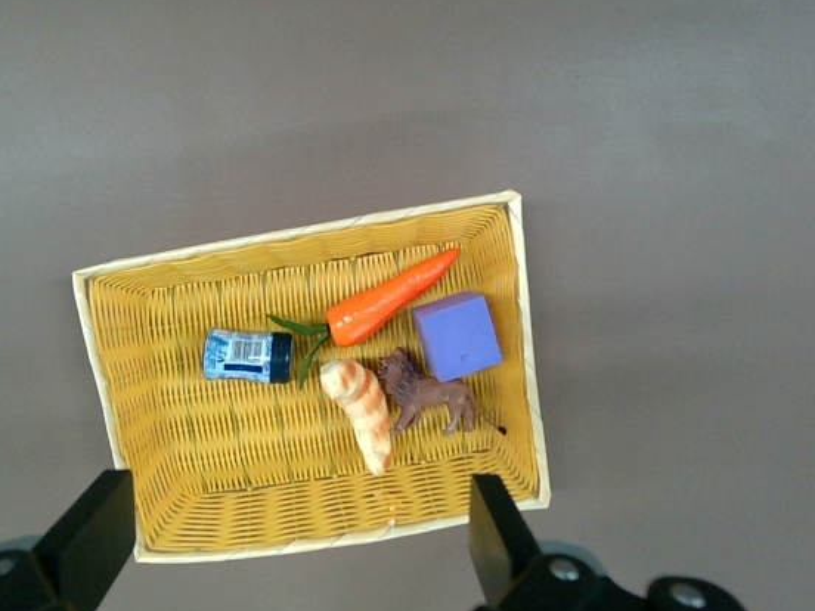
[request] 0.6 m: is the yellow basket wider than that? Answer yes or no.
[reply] no
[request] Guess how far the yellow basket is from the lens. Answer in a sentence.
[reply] It's 0.570 m away.
